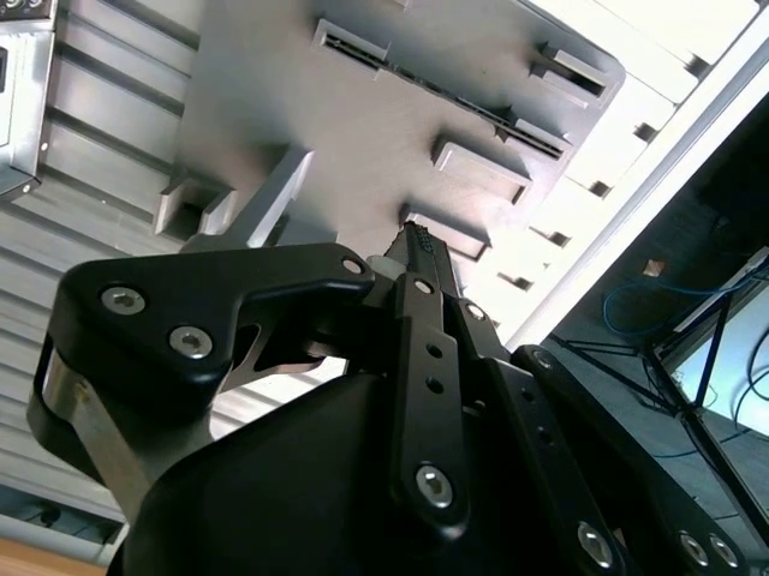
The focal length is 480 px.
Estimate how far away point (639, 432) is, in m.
1.580
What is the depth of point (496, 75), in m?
0.254
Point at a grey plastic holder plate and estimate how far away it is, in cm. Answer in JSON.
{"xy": [270, 89], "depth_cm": 26.4}
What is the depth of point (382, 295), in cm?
12.2
